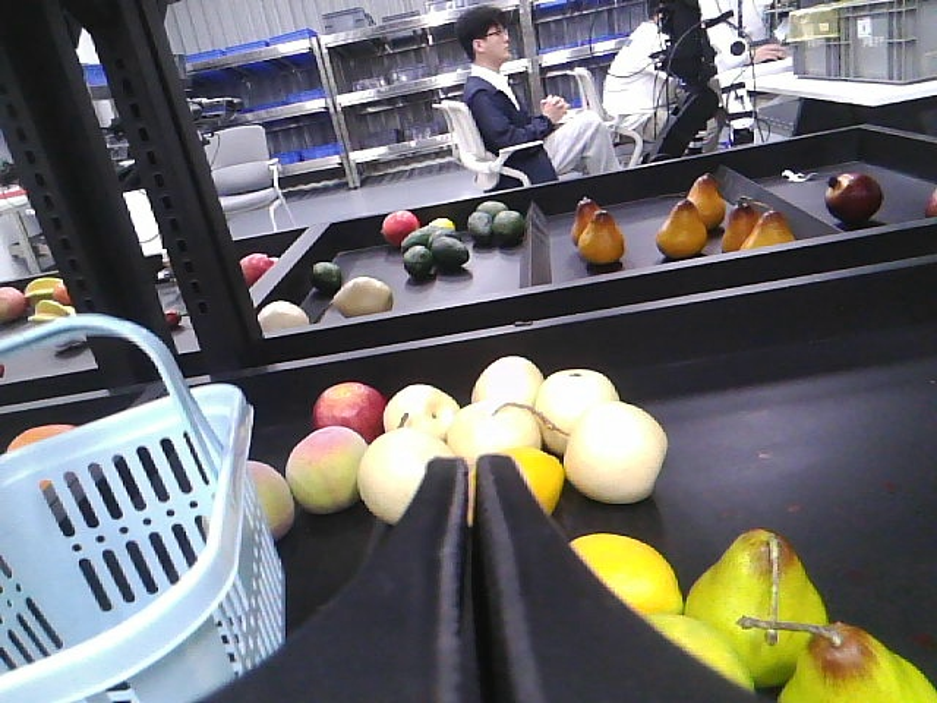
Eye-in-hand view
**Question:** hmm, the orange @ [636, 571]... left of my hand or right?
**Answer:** right

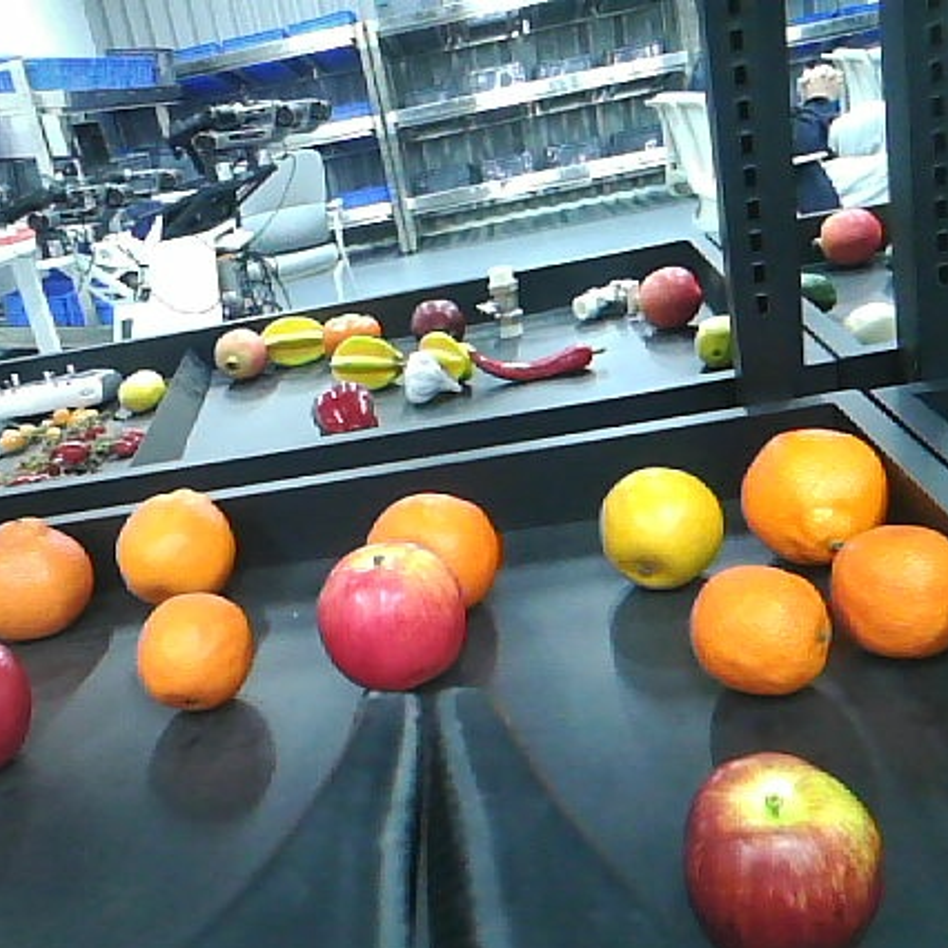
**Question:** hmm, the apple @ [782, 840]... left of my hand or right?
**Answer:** right

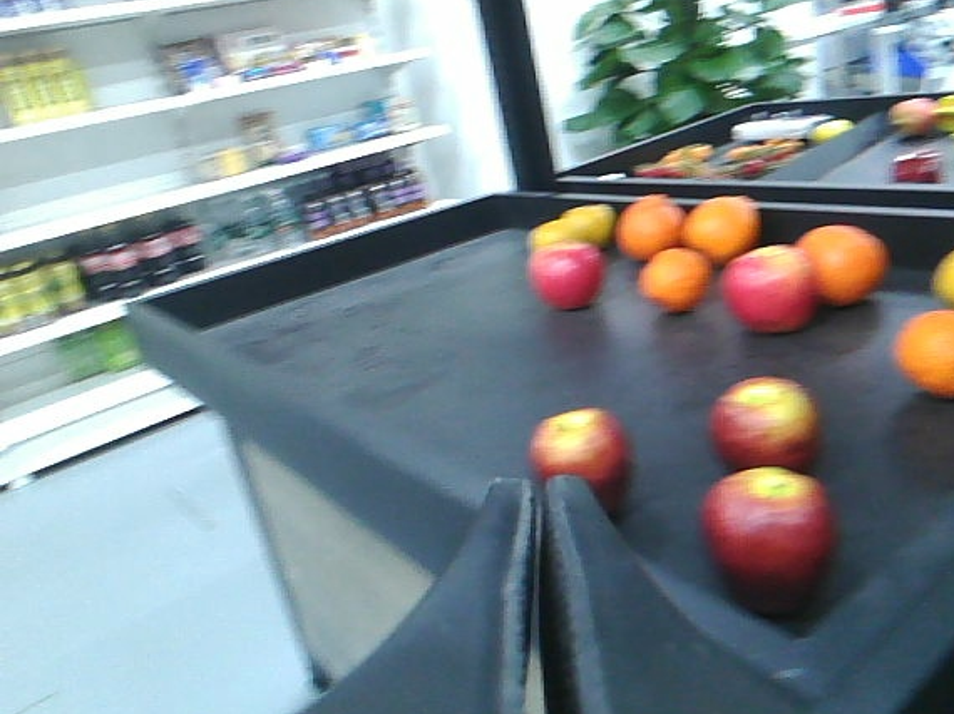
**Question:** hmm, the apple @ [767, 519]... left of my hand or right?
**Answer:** right

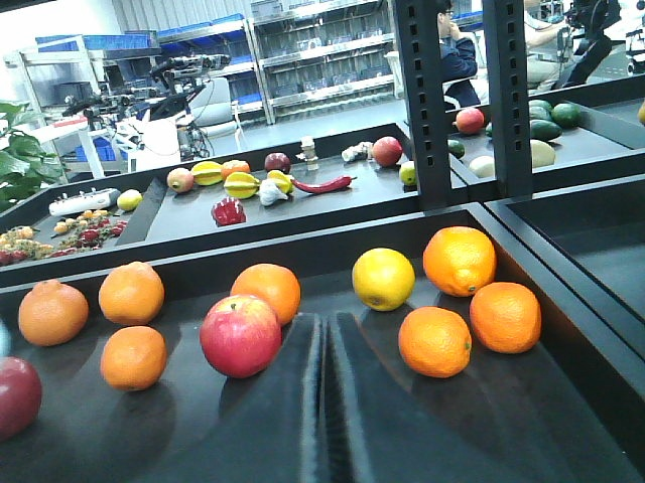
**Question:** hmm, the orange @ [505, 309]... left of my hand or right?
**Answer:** right

